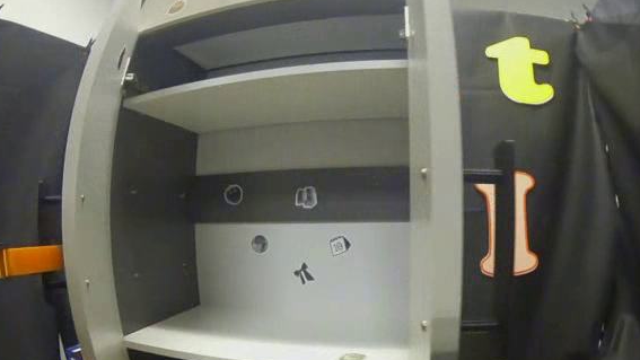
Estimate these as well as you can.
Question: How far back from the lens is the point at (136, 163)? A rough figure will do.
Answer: Along the camera's viewing axis, the point at (136, 163) is 62 cm out.

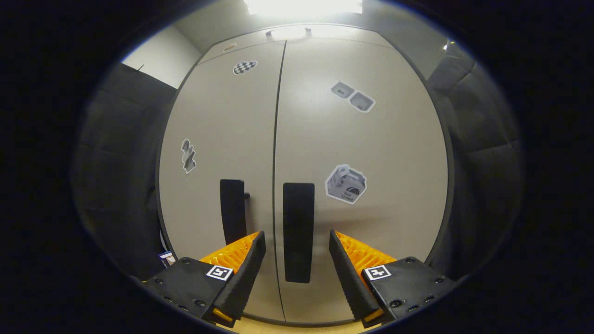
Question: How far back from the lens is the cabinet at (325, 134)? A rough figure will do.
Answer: Along the camera's viewing axis, the cabinet at (325, 134) is 17 cm out.

